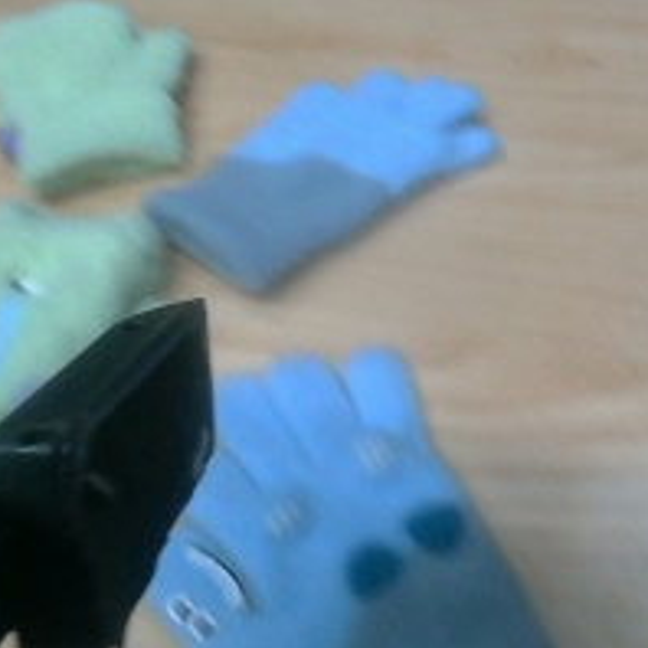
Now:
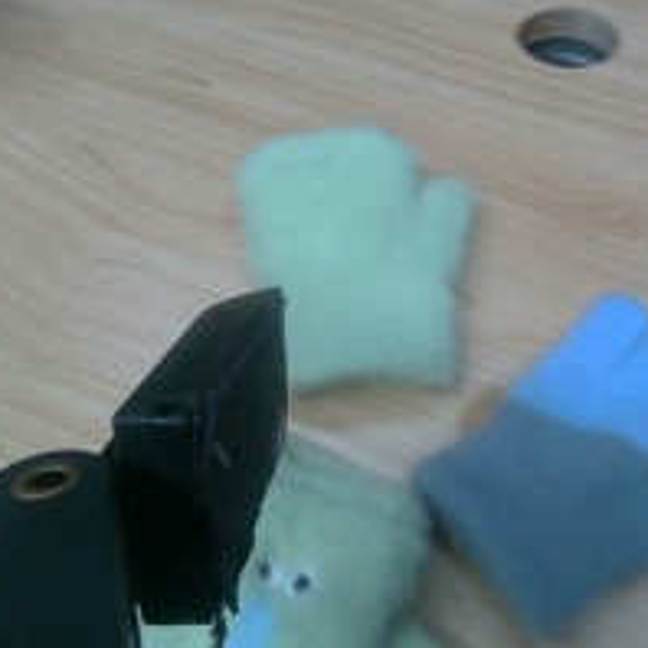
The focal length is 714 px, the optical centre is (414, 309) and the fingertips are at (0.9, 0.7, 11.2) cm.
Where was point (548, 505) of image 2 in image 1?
[261, 208]
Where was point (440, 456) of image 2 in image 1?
[169, 192]
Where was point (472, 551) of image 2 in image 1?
[202, 252]
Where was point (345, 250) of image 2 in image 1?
[74, 84]
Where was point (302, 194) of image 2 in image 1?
[32, 54]
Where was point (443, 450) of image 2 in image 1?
[171, 189]
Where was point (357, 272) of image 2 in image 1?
[85, 95]
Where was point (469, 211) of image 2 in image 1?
[186, 47]
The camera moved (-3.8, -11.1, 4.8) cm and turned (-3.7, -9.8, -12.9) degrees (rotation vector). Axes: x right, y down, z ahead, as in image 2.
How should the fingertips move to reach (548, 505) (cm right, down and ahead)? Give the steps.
Match in image 1: (261, 208)
Lens distortion: small
Corrected for the turn = (261, 208) rotated by (3.7, 9.8, 12.9) degrees = (415, 145)
Shift in y = 145 - 505 = -360 px
Pixels from centre = 145 - 309 = -164 px
Depth = (focal length * move down - pixels from centre * move ahead) / shift = (714 * (-11.1) - (-164) * 4.8) / (-360) = (-7925.4 - (-787.2)) / (-360) = -7138.2 / (-360) = 19.8 cm
Right of the camera = (x - centre x) * depth / focal length = (548 - 414) * 19.8 / 714 = 3.7 cm
Down from the camera = (y - centre y) * depth / focal length = (505 - 309) * 19.8 / 714 = 5.4 cm
From the fingertips = (right, down, depth) - fingertips = (3.7, 5.4, 19.8) - (0.9, 0.7, 11.2) = (2.8, 4.7, 8.6) cm
Between the fingers? no
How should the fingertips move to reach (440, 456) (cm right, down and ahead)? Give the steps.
Match in image 1: (169, 192)
Lens distortion: small
Corrected for the turn = (169, 192) rotated by (3.7, 9.8, 12.9) degrees = (332, 113)
Shift in y = 113 - 456 = -343 px
Pixels from centre = 113 - 309 = -196 px
Depth = (focal length * move down - pixels from centre * move ahead) / shift = (714 * (-11.1) - (-196) * 4.8) / (-343) = (-7925.4 - (-940.8)) / (-343) = -6984.6 / (-343) = 20.4 cm
Right of the camera = (x - centre x) * depth / focal length = (440 - 414) * 20.4 / 714 = 0.7 cm
Down from the camera = (y - centre y) * depth / focal length = (456 - 309) * 20.4 / 714 = 4.2 cm
From the fingertips = (right, down, depth) - fingertips = (0.7, 4.2, 20.4) - (0.9, 0.7, 11.2) = (-0.2, 3.5, 9.2) cm
Between the fingers? no
